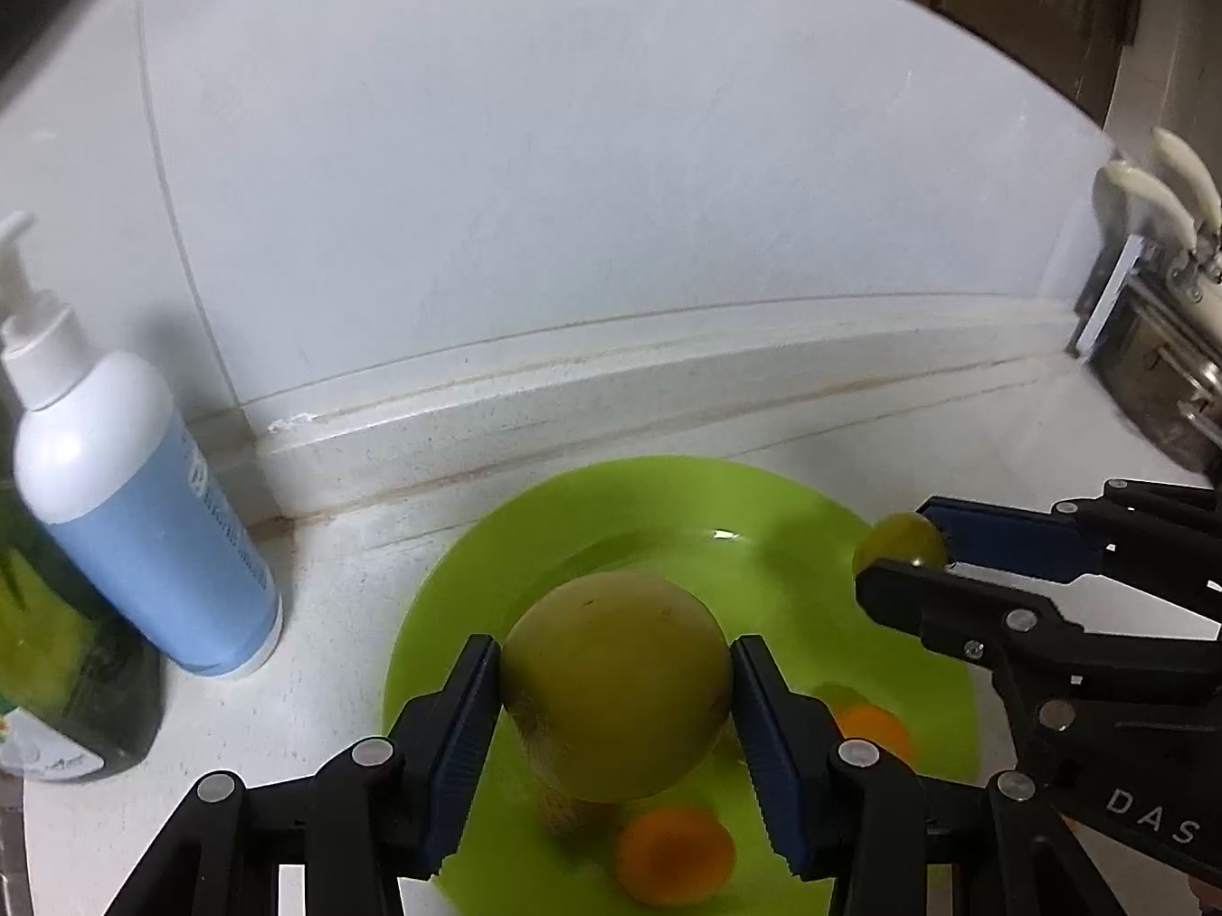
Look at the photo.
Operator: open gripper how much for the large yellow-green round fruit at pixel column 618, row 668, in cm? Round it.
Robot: Just about 4 cm.
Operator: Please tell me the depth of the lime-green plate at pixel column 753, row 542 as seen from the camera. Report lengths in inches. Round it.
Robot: 9 in or so.
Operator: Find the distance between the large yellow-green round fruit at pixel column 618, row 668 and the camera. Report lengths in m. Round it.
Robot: The large yellow-green round fruit at pixel column 618, row 668 sits about 0.10 m away.
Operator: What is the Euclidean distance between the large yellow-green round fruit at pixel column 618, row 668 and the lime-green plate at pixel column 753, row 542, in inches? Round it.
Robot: Approximately 6 in.
